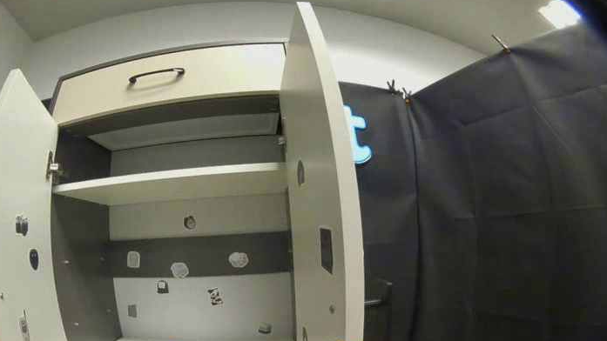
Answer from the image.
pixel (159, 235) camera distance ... 60.1cm
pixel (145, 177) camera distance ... 39.7cm
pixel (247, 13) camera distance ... 150.1cm
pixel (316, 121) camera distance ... 24.0cm
